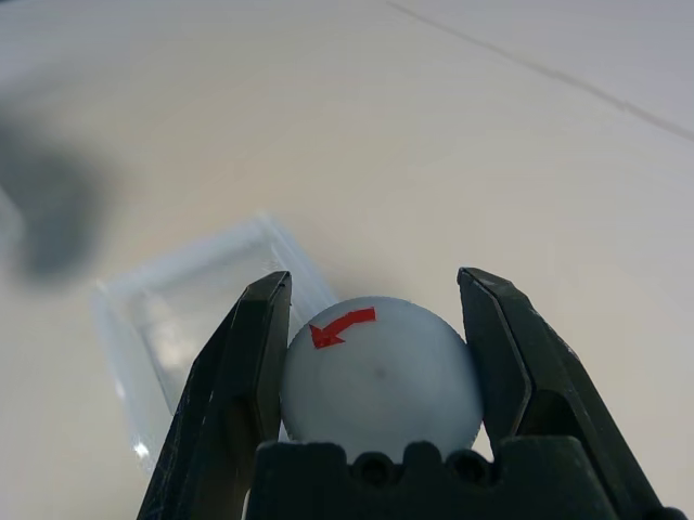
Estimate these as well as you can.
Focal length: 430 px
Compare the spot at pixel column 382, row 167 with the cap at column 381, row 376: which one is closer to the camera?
the cap at column 381, row 376
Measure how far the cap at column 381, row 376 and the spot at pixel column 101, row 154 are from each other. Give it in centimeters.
36.9 cm
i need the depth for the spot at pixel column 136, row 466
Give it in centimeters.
20.4 cm
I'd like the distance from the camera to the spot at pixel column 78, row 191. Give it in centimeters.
34.1 cm
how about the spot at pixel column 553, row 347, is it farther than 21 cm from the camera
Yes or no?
no
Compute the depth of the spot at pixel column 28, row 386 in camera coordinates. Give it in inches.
9.2 in
